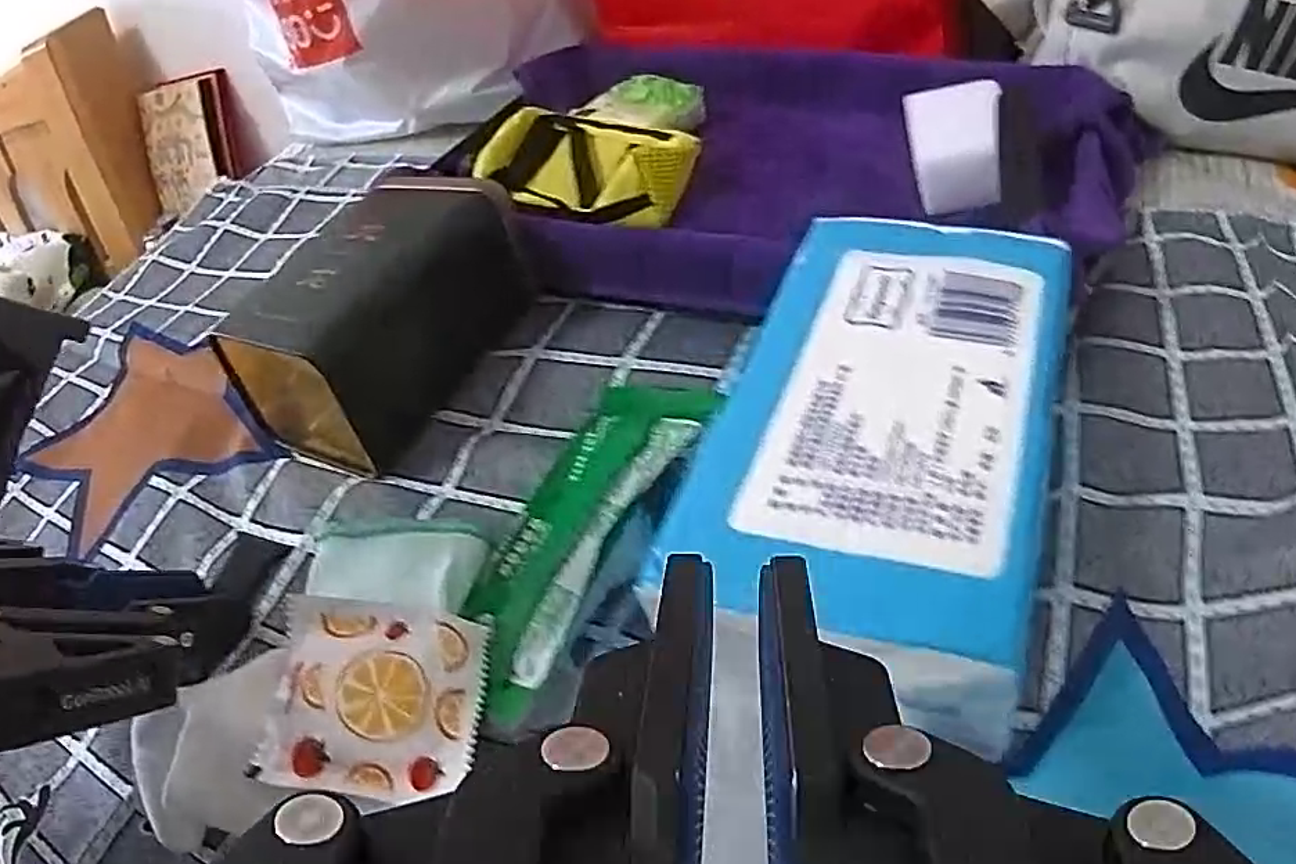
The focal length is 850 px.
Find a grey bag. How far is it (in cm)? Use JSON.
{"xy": [1267, 11], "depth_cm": 35.2}
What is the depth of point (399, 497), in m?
0.296
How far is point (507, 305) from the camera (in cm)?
36.1
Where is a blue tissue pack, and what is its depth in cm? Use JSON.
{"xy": [882, 436], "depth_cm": 21.2}
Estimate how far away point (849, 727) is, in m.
0.085
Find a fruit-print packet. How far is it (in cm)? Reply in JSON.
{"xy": [374, 712], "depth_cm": 20.1}
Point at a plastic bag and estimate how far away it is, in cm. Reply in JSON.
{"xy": [398, 6], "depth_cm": 46.3}
